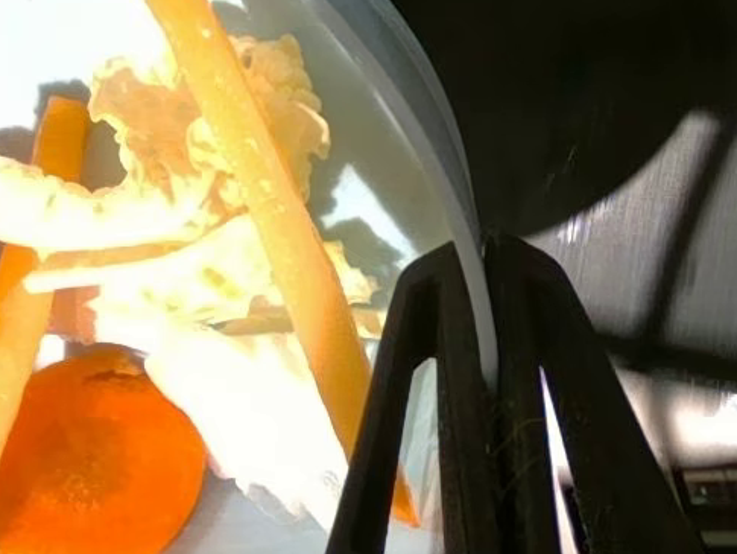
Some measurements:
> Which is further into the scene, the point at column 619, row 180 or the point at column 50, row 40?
the point at column 619, row 180
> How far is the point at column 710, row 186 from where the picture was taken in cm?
around 20.7 cm
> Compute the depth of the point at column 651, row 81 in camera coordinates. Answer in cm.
around 20.4 cm
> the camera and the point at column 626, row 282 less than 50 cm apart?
yes
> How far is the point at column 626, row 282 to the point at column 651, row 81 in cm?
around 4.6 cm
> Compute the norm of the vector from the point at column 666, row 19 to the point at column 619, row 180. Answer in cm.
around 3.6 cm
